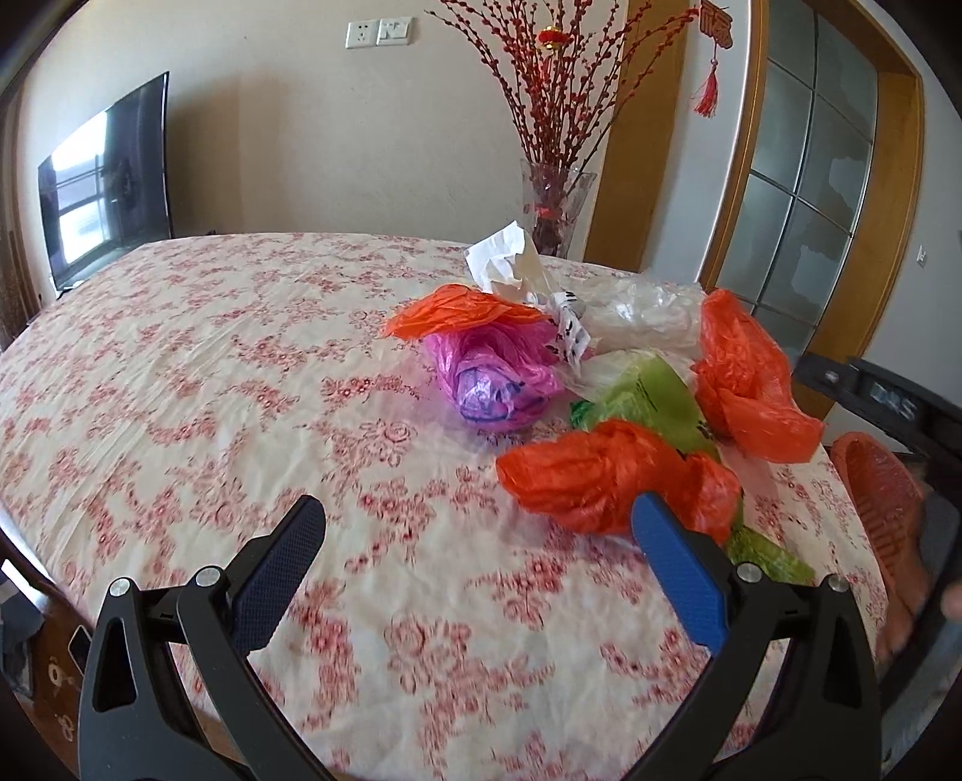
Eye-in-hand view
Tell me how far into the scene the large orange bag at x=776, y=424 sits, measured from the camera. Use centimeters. 19.1 centimeters
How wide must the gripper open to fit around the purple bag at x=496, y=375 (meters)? 0.068 meters
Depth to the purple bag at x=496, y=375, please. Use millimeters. 209 millimeters
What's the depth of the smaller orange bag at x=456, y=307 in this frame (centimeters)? 22.1 centimeters
